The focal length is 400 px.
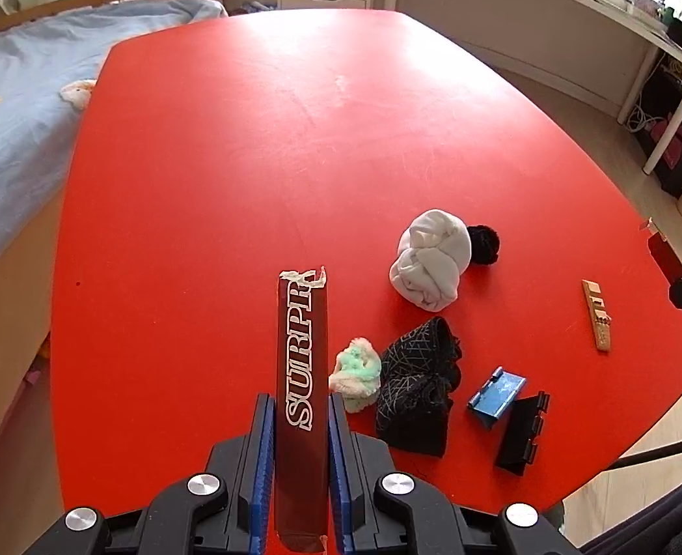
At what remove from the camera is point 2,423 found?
1.482 ft

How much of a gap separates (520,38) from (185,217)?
2.041 m

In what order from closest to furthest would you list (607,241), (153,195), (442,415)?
(442,415), (153,195), (607,241)

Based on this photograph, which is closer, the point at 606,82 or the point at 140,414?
the point at 140,414

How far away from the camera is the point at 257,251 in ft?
0.827

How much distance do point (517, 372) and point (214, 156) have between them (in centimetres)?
27.6

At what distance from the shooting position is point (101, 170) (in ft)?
0.956

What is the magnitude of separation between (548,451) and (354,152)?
0.265 meters

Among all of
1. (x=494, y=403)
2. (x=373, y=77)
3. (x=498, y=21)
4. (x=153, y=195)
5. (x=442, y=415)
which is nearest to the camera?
(x=442, y=415)

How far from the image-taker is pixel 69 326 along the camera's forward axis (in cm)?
20.4

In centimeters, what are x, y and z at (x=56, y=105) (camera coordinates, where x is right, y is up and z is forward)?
(-42.9, 28.2, 46.5)

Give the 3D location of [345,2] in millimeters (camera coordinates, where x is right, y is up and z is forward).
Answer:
(45, 1012, 1227)

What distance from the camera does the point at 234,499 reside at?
0.071 m

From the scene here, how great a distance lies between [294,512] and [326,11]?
0.727 metres

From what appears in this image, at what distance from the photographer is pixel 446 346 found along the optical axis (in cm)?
18.2

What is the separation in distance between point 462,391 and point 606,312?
0.146 m

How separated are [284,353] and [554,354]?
0.194 metres

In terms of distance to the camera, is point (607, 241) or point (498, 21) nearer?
point (607, 241)

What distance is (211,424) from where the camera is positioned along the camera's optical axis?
18.2 centimetres

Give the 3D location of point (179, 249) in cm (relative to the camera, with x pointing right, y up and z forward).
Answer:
(-10.5, 2.0, 24.7)

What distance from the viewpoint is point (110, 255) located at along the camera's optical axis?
239mm

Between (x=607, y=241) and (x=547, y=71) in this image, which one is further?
(x=547, y=71)

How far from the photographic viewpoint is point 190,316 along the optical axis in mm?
218
